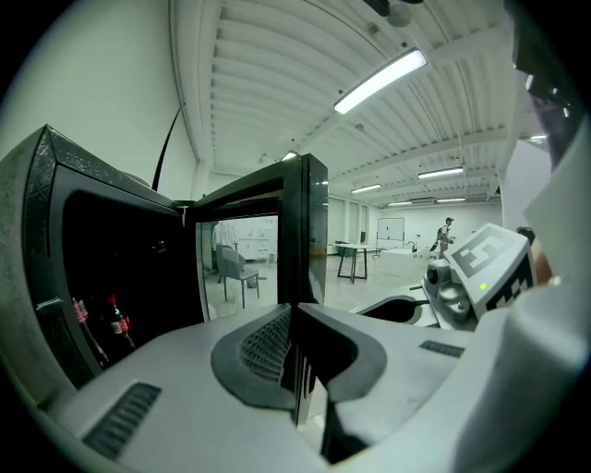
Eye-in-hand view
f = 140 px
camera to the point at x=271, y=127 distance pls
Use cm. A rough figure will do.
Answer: approx. 216 cm
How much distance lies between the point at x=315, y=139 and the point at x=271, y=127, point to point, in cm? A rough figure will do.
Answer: approx. 84 cm
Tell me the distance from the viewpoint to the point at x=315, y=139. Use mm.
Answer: approx. 2292 mm
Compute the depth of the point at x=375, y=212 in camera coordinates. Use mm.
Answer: approx. 4945 mm
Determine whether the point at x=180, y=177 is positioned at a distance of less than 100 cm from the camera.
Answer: no
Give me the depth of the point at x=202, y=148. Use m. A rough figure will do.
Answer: approx. 2.19 m
